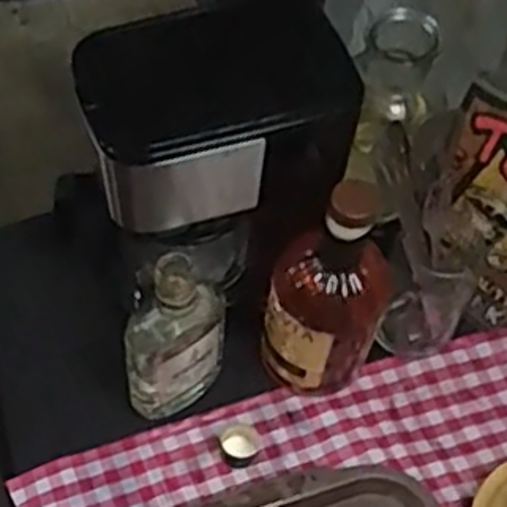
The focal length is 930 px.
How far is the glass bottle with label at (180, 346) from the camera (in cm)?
76.2
